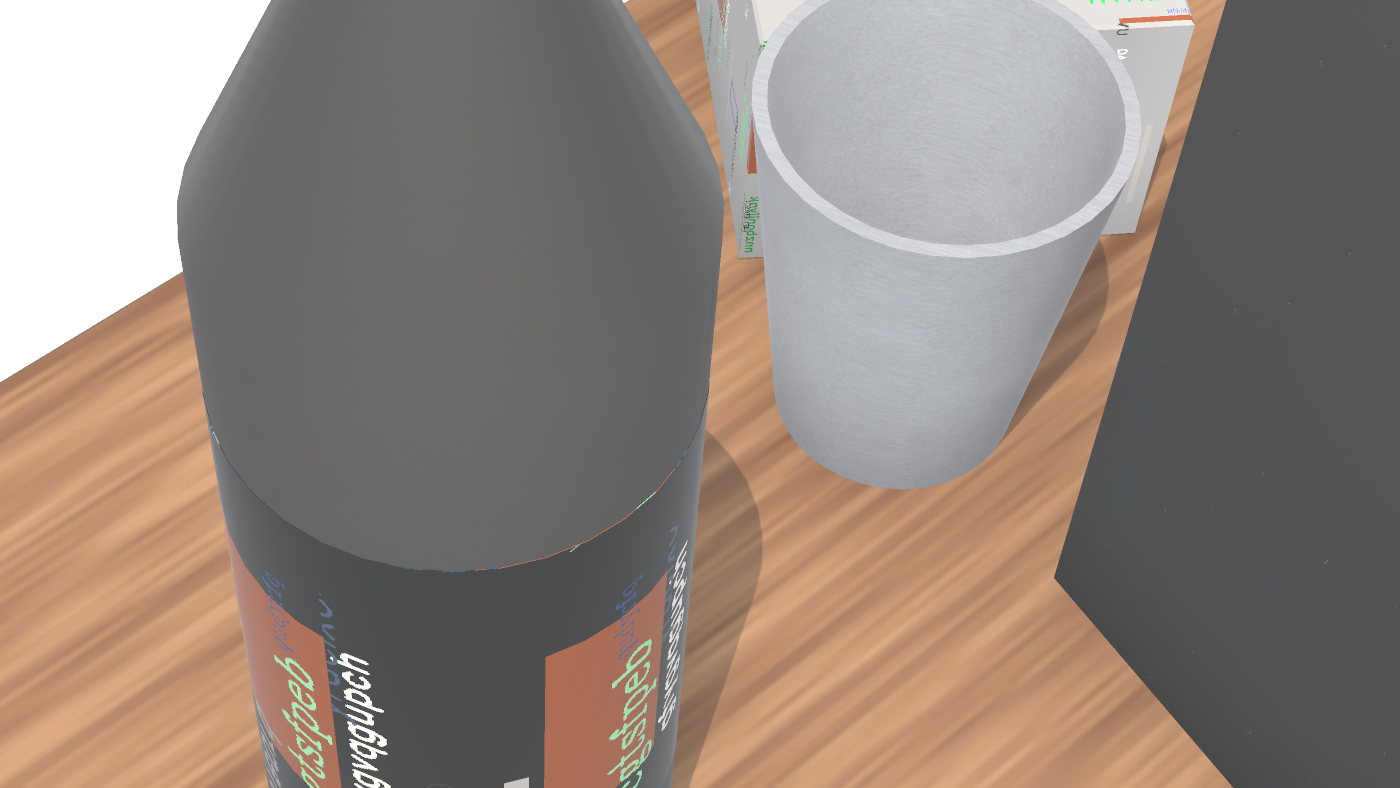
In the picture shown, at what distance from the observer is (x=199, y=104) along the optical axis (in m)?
1.834

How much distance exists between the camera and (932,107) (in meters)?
0.559

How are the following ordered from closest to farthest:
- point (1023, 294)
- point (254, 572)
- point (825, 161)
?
point (254, 572) → point (1023, 294) → point (825, 161)

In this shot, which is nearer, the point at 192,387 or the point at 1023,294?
the point at 1023,294

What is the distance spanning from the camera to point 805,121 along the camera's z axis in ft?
1.793

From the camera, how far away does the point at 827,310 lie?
52.3cm

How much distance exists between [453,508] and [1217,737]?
8.70 inches

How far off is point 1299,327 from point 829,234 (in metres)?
0.095

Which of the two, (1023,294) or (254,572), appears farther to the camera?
(1023,294)

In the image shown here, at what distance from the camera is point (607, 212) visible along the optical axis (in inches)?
13.59

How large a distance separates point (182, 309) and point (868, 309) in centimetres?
16.6

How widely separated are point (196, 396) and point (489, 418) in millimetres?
242

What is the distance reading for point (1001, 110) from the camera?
1.817 feet

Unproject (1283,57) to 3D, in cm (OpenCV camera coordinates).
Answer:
(9.1, -5.3, 41.8)

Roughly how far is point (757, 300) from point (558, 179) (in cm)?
26.6

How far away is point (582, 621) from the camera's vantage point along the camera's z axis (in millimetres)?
401

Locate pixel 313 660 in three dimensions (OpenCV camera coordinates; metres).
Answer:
(-0.060, 0.041, 0.413)

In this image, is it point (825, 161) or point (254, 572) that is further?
point (825, 161)

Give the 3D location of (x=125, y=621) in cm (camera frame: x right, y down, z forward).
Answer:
(-11.7, 4.6, 54.5)

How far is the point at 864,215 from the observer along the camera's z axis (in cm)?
58.0

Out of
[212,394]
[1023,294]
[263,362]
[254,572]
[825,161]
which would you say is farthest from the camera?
[825,161]

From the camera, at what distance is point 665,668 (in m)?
0.442

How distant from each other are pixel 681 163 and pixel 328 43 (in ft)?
0.179
